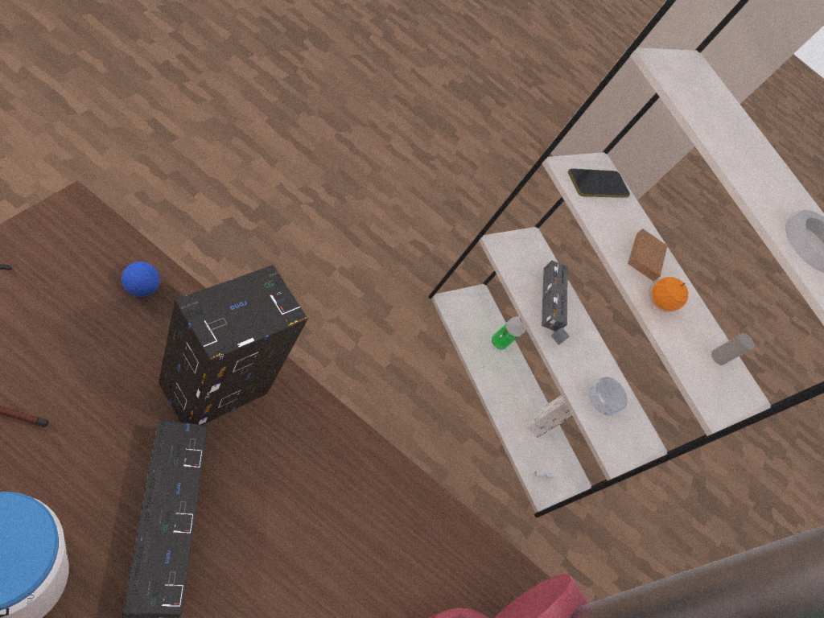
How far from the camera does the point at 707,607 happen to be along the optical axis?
380 millimetres

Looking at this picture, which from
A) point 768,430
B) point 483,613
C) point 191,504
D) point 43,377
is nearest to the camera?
point 191,504

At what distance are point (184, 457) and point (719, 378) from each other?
1031 millimetres

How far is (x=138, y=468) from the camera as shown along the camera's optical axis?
64.4cm

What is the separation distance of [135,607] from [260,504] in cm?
15.4

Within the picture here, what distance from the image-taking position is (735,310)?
2404 mm

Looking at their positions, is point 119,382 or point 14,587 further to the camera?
point 119,382

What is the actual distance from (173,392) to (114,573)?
17.5 centimetres

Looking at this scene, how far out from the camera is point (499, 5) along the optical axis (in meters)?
2.841

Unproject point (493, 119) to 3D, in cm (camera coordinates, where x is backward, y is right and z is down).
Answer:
(-240.1, 30.6, -71.1)

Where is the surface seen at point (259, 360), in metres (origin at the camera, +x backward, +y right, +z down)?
(-0.615, -0.147, 0.049)

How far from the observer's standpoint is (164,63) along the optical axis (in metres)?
1.894

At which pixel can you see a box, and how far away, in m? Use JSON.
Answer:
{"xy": [228, 344], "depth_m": 0.552}

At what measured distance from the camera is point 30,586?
45.4 centimetres

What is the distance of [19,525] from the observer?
0.469 metres

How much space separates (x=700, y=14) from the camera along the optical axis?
189.3 cm

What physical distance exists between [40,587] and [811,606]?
501 mm
